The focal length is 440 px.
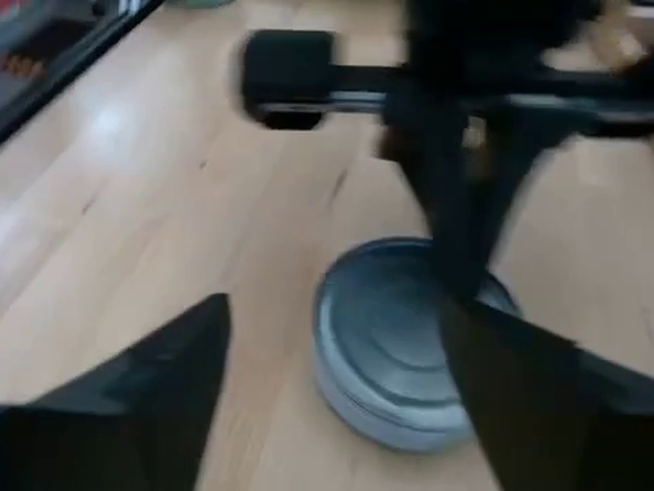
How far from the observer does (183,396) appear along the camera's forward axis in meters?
0.071

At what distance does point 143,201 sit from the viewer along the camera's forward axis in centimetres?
26.4

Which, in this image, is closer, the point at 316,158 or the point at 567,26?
the point at 567,26

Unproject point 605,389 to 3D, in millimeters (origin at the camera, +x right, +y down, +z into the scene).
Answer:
(39, 20, 65)

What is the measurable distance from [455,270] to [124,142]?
241 mm

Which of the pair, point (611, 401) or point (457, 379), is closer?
point (611, 401)

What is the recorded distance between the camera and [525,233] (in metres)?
0.261

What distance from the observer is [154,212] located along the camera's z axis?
0.847 feet

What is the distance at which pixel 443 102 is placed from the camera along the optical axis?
0.163 meters

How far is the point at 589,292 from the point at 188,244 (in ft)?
0.700

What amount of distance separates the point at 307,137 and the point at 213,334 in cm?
24.3

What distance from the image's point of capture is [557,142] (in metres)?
0.169

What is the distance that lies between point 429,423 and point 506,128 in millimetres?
111

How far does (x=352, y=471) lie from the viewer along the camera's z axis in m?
0.174

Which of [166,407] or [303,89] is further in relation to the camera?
[303,89]

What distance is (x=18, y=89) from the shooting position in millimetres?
303

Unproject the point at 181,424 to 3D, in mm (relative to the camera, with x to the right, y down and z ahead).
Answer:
(-24, 30, 71)
